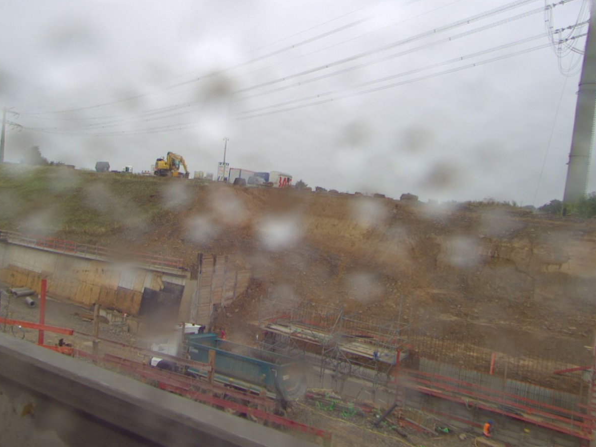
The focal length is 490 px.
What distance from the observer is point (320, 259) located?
185 feet

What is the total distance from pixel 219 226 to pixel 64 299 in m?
18.3

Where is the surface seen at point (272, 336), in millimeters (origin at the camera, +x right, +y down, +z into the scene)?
(-2003, 8276, 37821)

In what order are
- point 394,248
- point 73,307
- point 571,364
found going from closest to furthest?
1. point 571,364
2. point 73,307
3. point 394,248

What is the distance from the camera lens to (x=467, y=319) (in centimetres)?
4595

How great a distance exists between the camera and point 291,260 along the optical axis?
5695 cm

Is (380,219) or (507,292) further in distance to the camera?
(380,219)

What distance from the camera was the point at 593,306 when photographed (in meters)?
48.1

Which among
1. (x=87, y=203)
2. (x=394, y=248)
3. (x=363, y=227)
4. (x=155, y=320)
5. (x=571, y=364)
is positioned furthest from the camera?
(x=87, y=203)

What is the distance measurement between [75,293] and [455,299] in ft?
127

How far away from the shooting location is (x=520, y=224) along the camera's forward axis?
5840cm

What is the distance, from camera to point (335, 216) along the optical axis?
62352mm

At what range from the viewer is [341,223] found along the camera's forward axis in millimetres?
61281

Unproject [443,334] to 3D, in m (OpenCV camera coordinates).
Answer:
(12.23, 9.17, 44.45)

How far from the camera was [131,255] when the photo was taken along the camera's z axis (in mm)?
46883

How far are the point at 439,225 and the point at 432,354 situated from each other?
2353 cm

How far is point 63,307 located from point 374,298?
31145 millimetres

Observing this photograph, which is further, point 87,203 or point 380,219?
point 87,203

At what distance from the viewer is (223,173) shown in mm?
70661

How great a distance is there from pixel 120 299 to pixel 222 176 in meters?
28.0

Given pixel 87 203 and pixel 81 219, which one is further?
pixel 87 203

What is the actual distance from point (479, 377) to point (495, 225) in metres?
28.3

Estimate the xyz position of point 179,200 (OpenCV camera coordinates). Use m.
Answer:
(-14.88, -2.82, 60.62)
